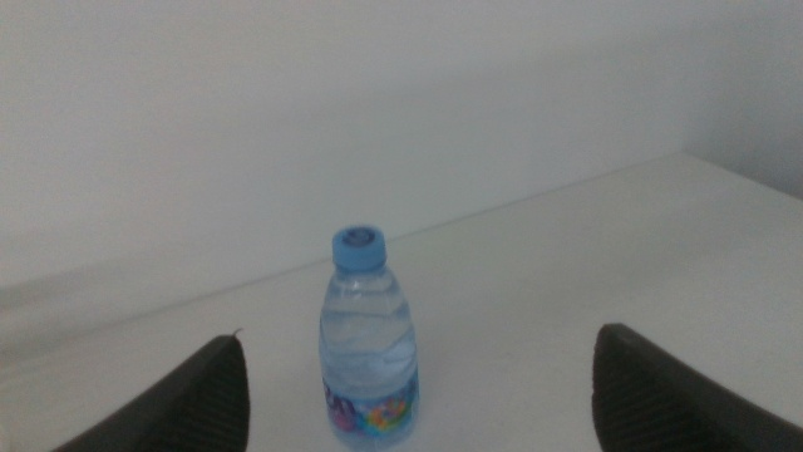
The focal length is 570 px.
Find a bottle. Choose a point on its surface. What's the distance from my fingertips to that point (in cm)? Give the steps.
Where the fingertips would meet: pixel (421, 373), depth ≈ 11.9 cm
Bottle: pixel (366, 344), depth ≈ 34.7 cm
Forward = object depth - fingertip depth = 34.7 - 11.9 = 22.8 cm
Right of the fingertips ≈ -2.5 cm
Down from the fingertips ≈ 4.2 cm
Straight-line distance = √(forward² + right² + down²) = √(22.8² + (-2.5)² + 4.2²) = 23.3 cm
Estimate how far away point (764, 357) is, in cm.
44.8
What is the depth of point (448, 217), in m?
0.668
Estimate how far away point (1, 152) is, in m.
0.436
